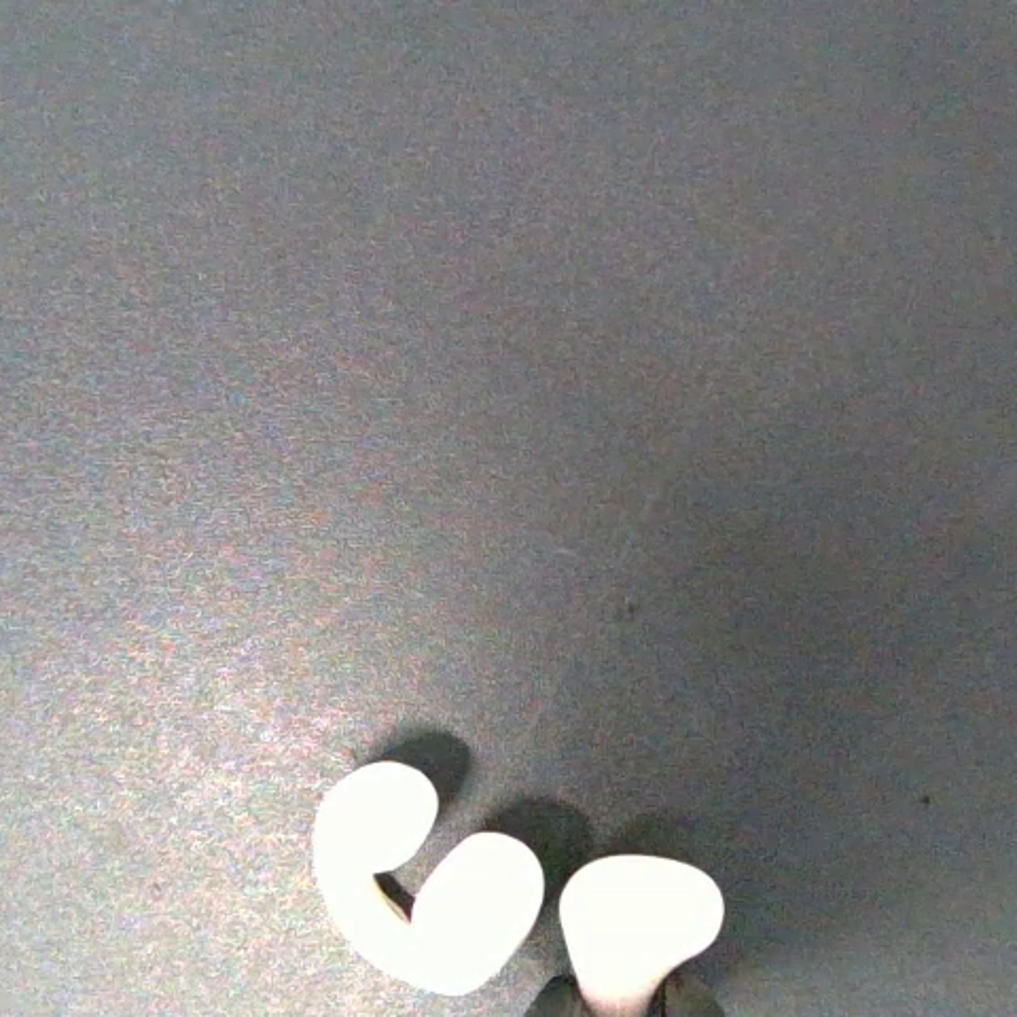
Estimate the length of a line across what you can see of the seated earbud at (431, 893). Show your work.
Physical size ≈ 2.7 cm
Endpoints: (318, 814), (515, 951)
Size in the image = √((515 − 318)² + (951 − 814)²) = 240 px
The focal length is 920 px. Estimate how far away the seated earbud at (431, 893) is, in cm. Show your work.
Depth = focal length × physical size ÷ size in the image = 920 × 2.7 ÷ 240 = 10.3 cm
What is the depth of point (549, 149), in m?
0.107
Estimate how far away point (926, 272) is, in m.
0.107
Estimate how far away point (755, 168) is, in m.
0.107
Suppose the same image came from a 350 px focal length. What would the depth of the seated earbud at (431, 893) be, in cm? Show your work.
Depth = focal length × physical size ÷ size in the image = 350 × 2.7 ÷ 240 = 3.9 cm
